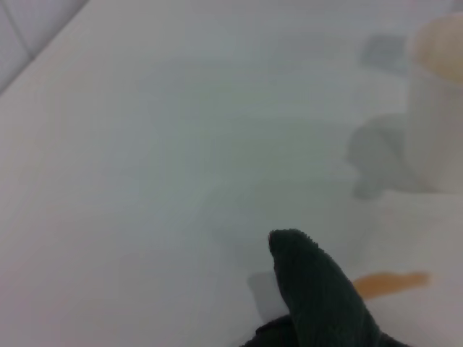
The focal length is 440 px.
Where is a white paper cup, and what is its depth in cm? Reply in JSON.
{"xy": [435, 50], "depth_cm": 24.6}
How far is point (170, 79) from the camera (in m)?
0.377
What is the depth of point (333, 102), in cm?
33.1
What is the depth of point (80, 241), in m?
0.270
